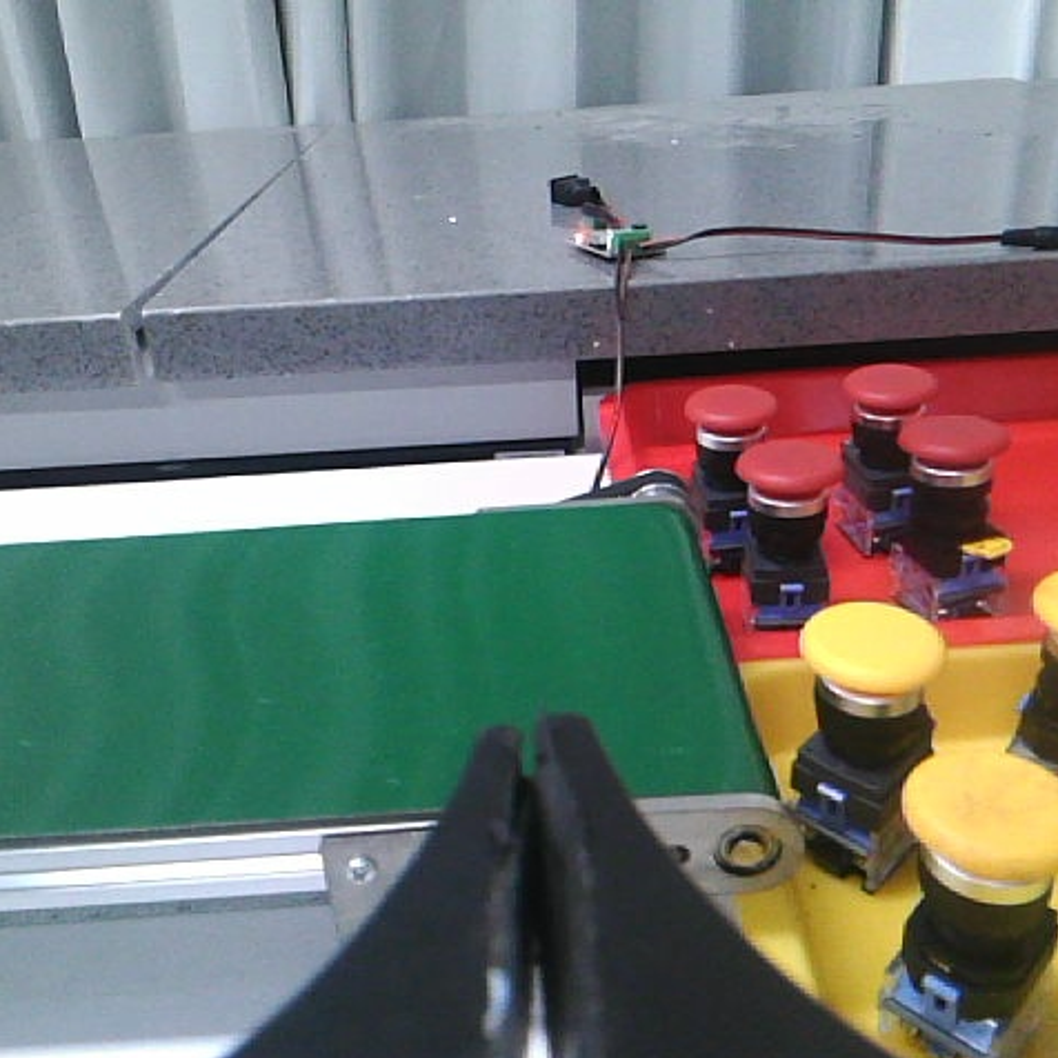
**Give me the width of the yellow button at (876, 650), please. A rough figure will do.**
0.04 m

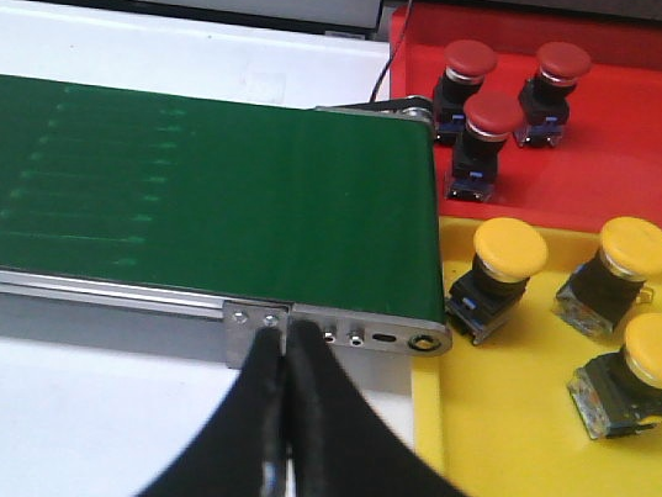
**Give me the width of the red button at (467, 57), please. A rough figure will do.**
0.03 m

